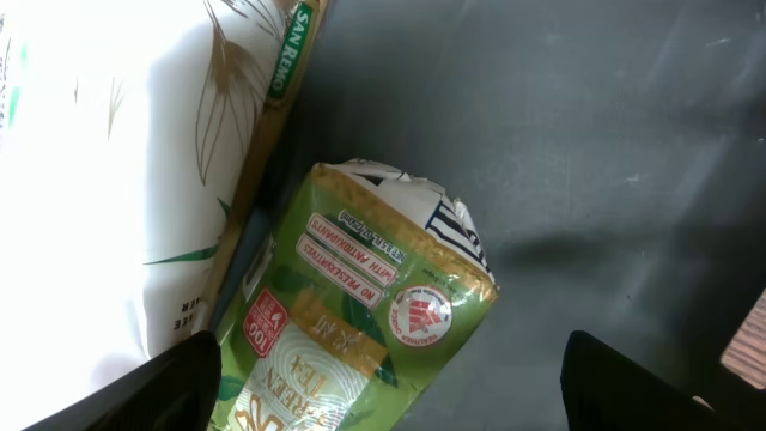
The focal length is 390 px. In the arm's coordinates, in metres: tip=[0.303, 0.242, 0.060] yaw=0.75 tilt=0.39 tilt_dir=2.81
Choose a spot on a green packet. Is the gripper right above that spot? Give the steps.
Green packet: at (368, 293)
Spot straight below the gripper: (380, 354)
Offset right in the picture ~ -0.003 m
Offset up in the picture ~ 0.016 m
Picture right, in the arm's axes = (cos(yaw), sin(yaw)) = (cos(0.75), sin(0.75)) = (0.732, 0.682)
Picture up, in the arm's axes = (-sin(yaw), cos(yaw)) = (-0.682, 0.732)
Move = offset right * picture right + offset up * picture up = -0.003 * (0.732, 0.682) + 0.016 * (-0.682, 0.732) = (-0.013, 0.010) m
New position = tip + move = (0.303, 0.242) + (-0.013, 0.010) = (0.290, 0.252) m
Distance to move = sqrt((-0.013)**2 + 0.010**2) = 0.016 m
Lined up (within 0.02 m)? 0.016 < 0.02, so yes
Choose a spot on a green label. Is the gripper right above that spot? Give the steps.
Green label: at (291, 52)
Spot straight below the gripper: (380, 354)
Offset right in the picture ~ -0.030 m
Offset up in the picture ~ 0.078 m
Picture right, in the arm's axes = (cos(yaw), sin(yaw)) = (cos(0.75), sin(0.75)) = (0.732, 0.682)
Picture up, in the arm's axes = (-sin(yaw), cos(yaw)) = (-0.682, 0.732)
Move = offset right * picture right + offset up * picture up = -0.030 * (0.732, 0.682) + 0.078 * (-0.682, 0.732) = (-0.075, 0.037) m
New position = tip + move = (0.303, 0.242) + (-0.075, 0.037) = (0.228, 0.279) m
Distance to move = sqrt((-0.075)**2 + 0.037**2) = 0.084 m
Lined up (within 0.02 m)? 0.084 >= 0.02, so no
